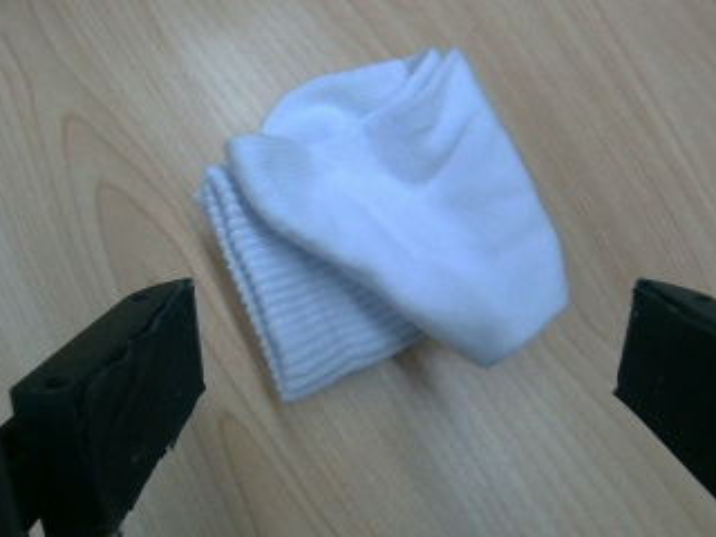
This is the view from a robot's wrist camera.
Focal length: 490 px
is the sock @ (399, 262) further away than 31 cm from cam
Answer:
No.
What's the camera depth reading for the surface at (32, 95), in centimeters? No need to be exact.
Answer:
18
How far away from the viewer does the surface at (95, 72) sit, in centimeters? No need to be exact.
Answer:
18
